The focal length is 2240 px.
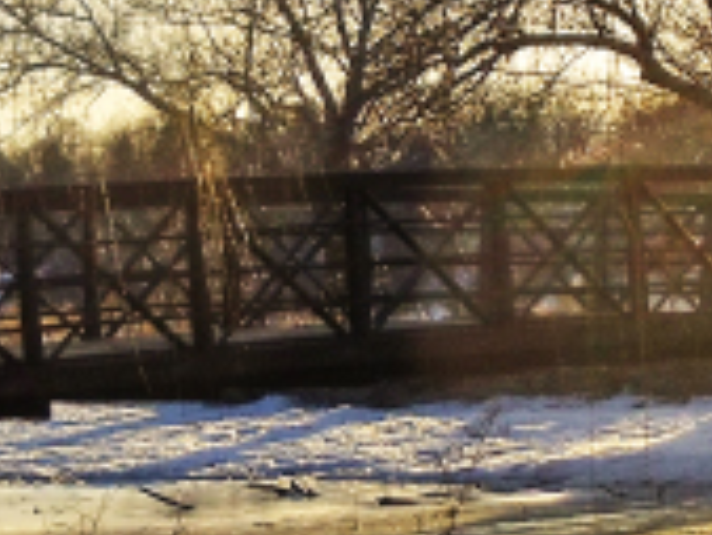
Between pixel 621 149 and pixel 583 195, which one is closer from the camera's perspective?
pixel 583 195

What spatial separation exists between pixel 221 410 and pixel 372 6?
14646 mm

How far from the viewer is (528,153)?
60.4 feet

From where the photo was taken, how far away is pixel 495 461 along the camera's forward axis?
22.9 meters

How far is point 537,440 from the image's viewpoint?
2420cm

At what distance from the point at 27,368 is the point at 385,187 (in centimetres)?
245

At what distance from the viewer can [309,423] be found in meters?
27.2

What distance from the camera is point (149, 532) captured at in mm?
15850

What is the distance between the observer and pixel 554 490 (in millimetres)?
20055

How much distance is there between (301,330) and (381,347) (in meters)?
0.86

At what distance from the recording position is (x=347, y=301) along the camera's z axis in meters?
14.9

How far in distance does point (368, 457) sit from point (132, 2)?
1480 cm

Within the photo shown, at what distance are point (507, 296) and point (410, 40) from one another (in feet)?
6.80

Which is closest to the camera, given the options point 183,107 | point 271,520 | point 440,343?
point 183,107

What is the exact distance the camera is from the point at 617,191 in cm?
1473

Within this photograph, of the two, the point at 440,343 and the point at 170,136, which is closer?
the point at 170,136

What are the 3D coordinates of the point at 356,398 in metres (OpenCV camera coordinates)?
(0.02, 1.66, 28.82)

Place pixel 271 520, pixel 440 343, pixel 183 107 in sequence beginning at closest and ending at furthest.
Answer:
1. pixel 183 107
2. pixel 440 343
3. pixel 271 520

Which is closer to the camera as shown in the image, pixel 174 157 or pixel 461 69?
pixel 174 157

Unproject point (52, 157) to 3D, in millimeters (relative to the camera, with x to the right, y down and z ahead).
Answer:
(-868, -319, 6642)

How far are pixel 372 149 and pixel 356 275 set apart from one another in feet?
7.40

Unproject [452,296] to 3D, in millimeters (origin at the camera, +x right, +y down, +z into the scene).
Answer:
(663, 200, 15289)

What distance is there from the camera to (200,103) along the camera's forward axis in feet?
21.3
